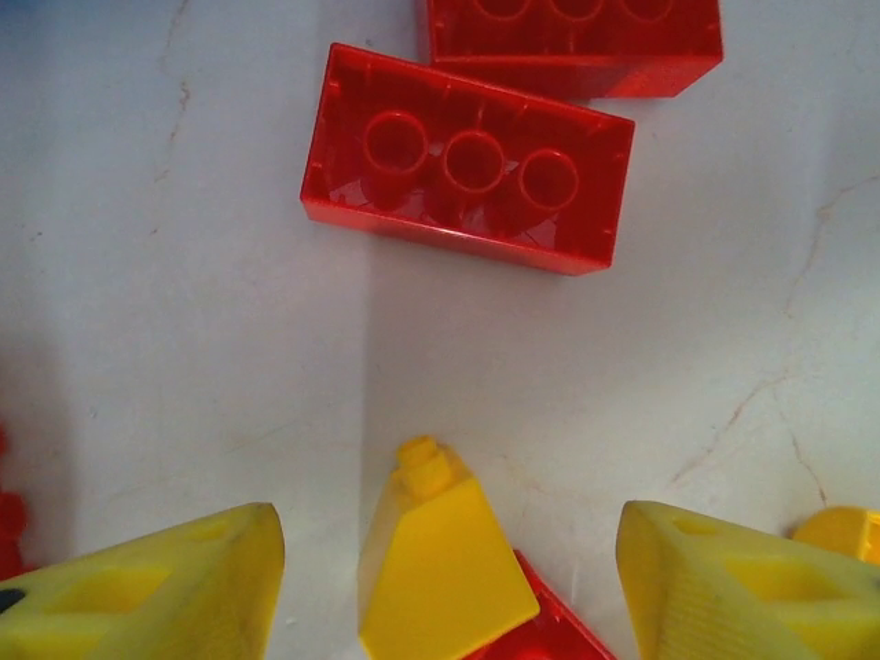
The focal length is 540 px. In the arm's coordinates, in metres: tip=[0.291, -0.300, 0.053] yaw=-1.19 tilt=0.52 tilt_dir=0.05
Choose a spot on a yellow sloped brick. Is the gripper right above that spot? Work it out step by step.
Yellow sloped brick: at (440, 550)
Going straight down, the gripper lands at: (446, 524)
Gap right in the image ≈ -0.001 m
Gap up in the image ≈ -0.005 m
Image right, in the arm's axes = (cos(yaw), sin(yaw)) = (cos(-1.19), sin(-1.19)) = (0.372, -0.928)
Image up, in the arm's axes = (-sin(yaw), cos(yaw)) = (0.928, 0.372)
Move = gap right · image right + gap up · image up = -0.001 · (0.372, -0.928) + (-0.005) · (0.928, 0.372) = (-0.005, -0.001) m
New position = tip + move = (0.291, -0.300) + (-0.005, -0.001) = (0.286, -0.301) m
Length of the move = √((-0.005)² + (-0.001)²) = 0.005 m
Lined up (within 0.02 m)? 0.005 < 0.02, so yes
